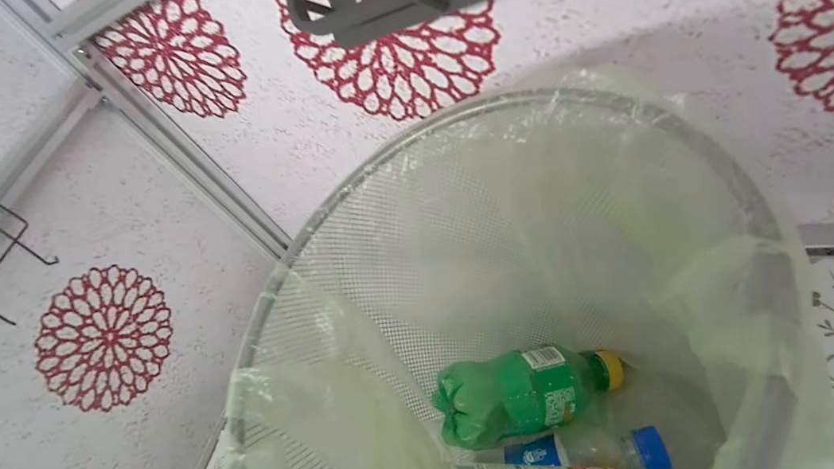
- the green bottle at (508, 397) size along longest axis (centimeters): 16
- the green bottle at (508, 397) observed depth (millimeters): 430
